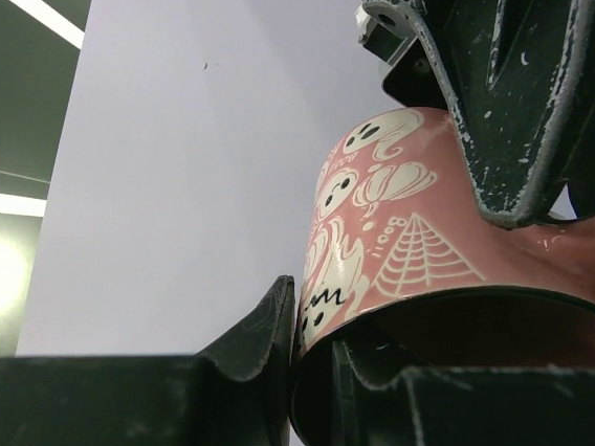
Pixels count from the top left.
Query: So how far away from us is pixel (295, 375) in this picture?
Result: 103 millimeters
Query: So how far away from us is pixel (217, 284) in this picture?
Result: 704 millimeters
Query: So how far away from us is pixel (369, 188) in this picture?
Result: 116 millimeters
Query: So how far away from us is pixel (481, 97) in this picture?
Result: 93 millimeters
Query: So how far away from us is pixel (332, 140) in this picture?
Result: 689 millimeters
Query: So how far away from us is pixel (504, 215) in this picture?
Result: 73 millimeters
